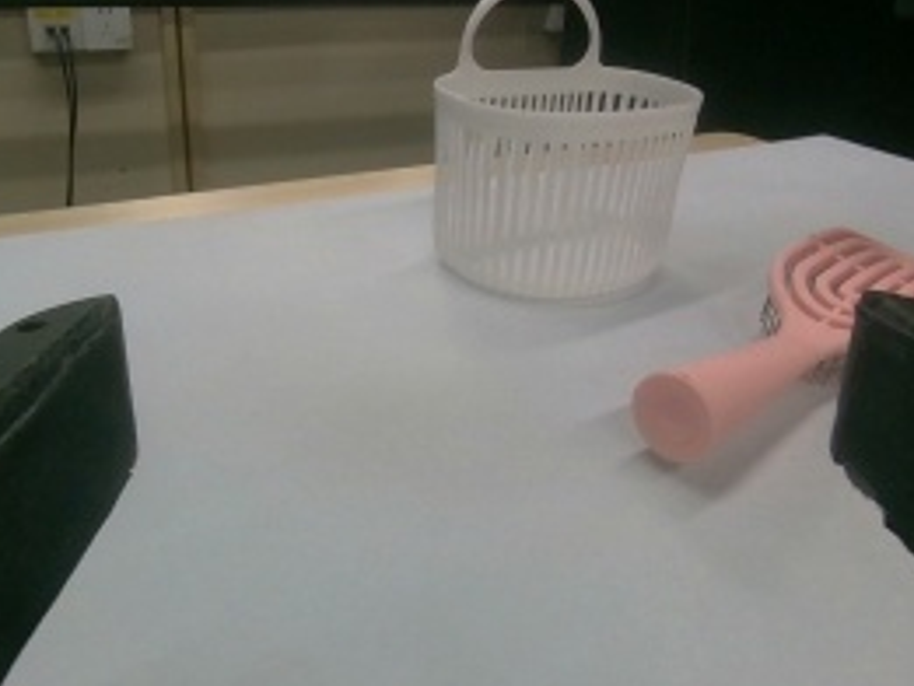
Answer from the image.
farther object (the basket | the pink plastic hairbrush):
The basket
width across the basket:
11.8 cm
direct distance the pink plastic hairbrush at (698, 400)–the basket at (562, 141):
13.2 cm
